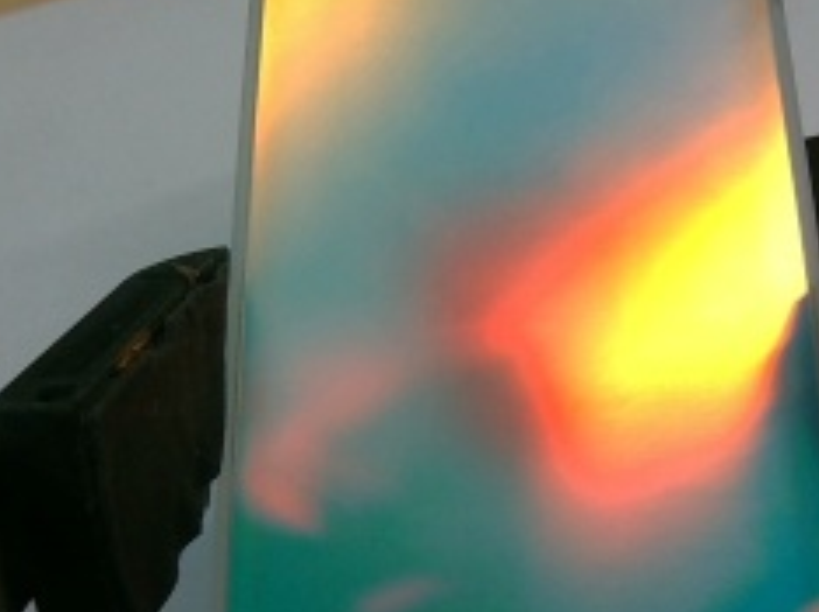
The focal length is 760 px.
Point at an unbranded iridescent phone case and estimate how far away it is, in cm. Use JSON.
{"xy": [533, 508], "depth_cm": 8.2}
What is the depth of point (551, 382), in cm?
8.4
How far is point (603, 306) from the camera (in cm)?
8.5
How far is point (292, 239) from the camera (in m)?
0.089
